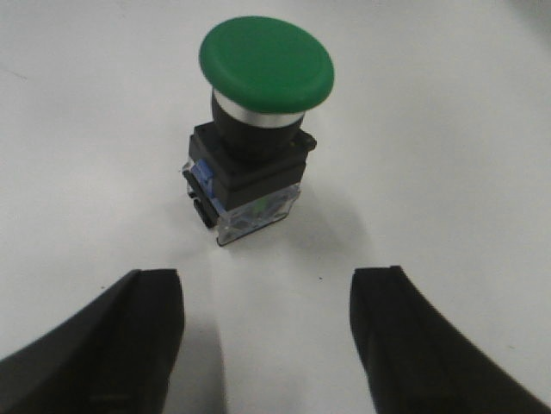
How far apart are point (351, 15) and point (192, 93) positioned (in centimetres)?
13.6

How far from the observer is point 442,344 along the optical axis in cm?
8.2

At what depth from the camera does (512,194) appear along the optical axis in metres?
0.203

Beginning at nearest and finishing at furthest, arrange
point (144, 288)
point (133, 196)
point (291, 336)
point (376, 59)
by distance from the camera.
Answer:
1. point (144, 288)
2. point (291, 336)
3. point (133, 196)
4. point (376, 59)

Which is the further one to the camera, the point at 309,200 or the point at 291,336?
the point at 309,200

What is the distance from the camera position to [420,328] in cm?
8.7

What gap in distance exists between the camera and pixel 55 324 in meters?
0.137

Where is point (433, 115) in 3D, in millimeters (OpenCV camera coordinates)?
(91, -40, 229)

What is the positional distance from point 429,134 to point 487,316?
0.094 m

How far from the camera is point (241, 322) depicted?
0.148 metres

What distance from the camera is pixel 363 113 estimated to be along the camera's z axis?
22.0 cm

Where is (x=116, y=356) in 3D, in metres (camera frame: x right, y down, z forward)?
(-0.028, 0.032, 0.083)

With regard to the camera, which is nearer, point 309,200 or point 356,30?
point 309,200

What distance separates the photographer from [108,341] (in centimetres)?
8.5

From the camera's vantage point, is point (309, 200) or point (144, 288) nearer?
point (144, 288)

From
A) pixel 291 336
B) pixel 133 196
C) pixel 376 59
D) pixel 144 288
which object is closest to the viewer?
pixel 144 288

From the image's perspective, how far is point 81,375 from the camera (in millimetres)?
73

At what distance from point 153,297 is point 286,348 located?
2.46 inches

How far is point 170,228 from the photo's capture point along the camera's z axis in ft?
0.534

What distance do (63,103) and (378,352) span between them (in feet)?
0.557

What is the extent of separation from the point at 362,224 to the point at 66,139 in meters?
0.128

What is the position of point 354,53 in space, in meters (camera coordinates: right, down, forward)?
(0.054, -0.082, 0.255)

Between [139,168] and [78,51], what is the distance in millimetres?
83
